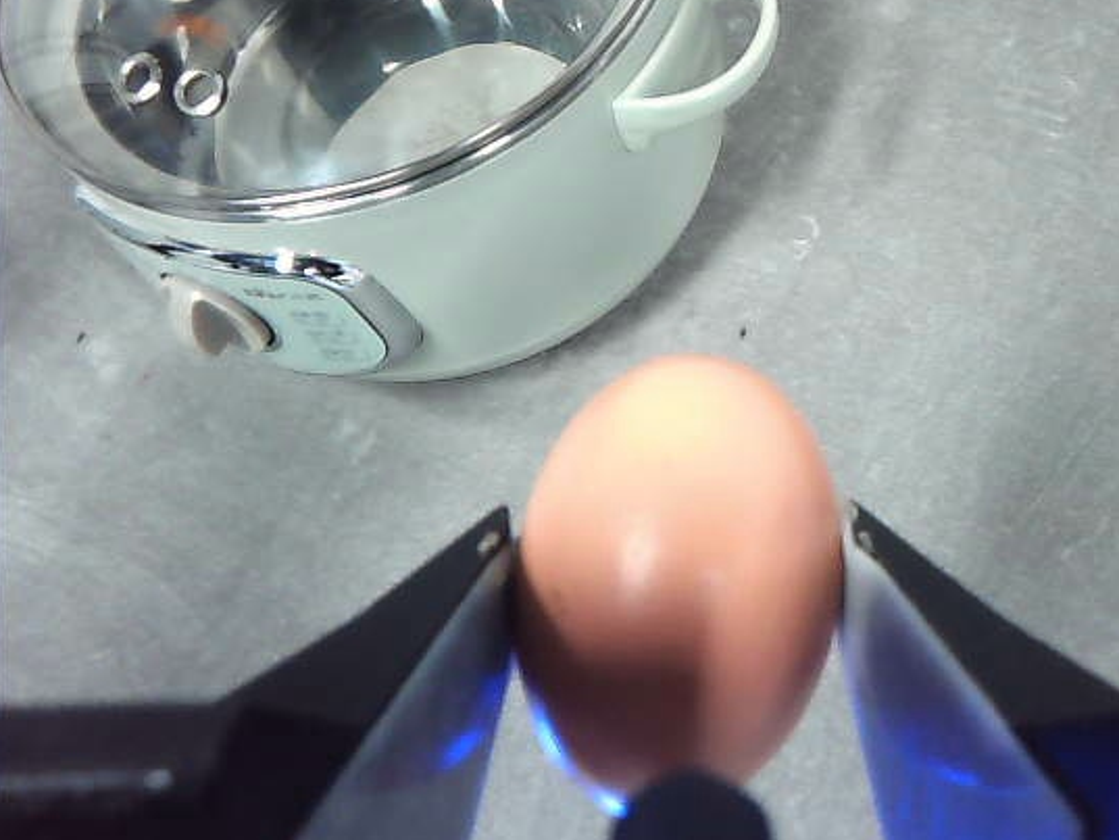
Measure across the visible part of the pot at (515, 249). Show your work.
True size ≈ 24.1 cm
Opposite edges: (26, 116), (726, 116)
Size in pixels = 726 - 26 = 700 px
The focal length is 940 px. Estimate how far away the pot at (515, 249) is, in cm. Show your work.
Distance from the camera = focal length × true size / size in pixels = 940 × 24.1 / 700 = 32.4 cm
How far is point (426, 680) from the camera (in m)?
0.091
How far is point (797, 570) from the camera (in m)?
0.109
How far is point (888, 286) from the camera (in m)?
0.388
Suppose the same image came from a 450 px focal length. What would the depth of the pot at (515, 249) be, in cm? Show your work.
Distance from the camera = focal length × true size / size in pixels = 450 × 24.1 / 700 = 15.5 cm
